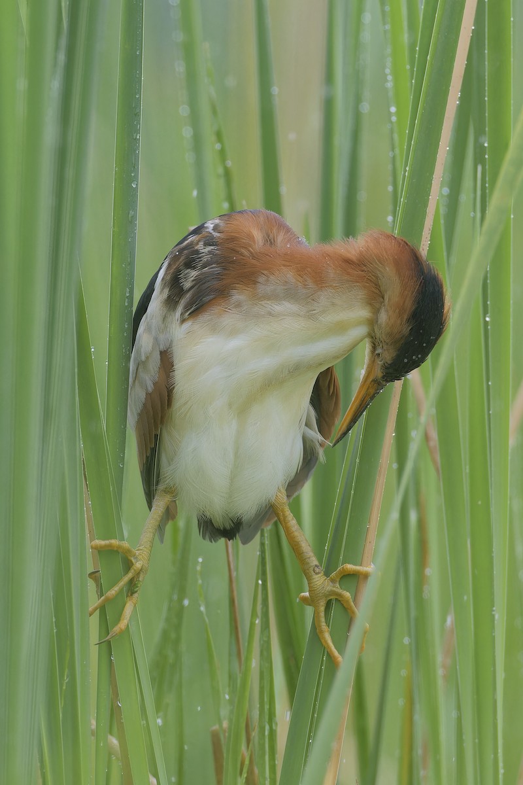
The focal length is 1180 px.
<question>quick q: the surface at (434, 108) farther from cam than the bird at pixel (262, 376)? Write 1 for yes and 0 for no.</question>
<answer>0</answer>
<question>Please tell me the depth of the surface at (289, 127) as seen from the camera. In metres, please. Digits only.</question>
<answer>0.637</answer>
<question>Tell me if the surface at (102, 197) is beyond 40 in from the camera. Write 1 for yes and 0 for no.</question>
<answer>0</answer>
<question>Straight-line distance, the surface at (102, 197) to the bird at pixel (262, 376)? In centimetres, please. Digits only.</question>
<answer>16.5</answer>
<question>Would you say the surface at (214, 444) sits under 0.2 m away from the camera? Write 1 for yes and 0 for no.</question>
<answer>0</answer>
